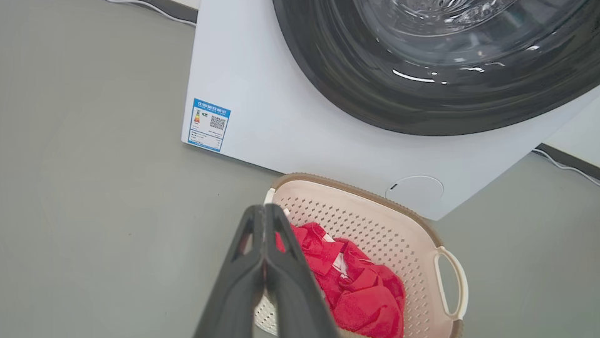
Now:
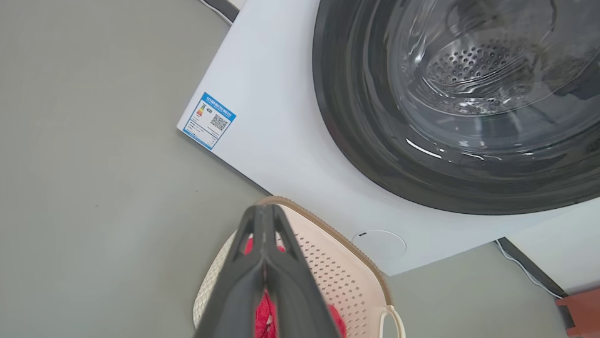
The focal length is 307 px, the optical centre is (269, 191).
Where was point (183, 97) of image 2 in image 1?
[178, 110]
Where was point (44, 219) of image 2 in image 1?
[87, 259]
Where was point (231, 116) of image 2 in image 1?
[226, 113]
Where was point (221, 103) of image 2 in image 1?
[213, 104]
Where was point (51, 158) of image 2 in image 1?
[78, 204]
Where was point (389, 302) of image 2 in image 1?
[438, 244]
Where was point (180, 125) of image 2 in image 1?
[183, 138]
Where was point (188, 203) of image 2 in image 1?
[213, 208]
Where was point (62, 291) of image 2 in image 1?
[121, 318]
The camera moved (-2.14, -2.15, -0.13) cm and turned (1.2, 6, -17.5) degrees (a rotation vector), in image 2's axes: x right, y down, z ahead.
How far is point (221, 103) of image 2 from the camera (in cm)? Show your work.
Same point in image 1: (213, 104)
Lens distortion: small
With the camera's turn undone = (213, 104) rotated by (-1.2, -6, 17.5) degrees = (209, 91)
Shift in x = 209 - 221 = -12 px
Pixels from centre = 209 - 269 = -60 px
Depth = (focal length × move right - pixels from centre × move ahead) / shift = (307 × (-2.14) - (-60) × (-0.13)) / (-12) = (-656.98 - 7.8) / (-12) = -664.78 / (-12) = 55.4 cm
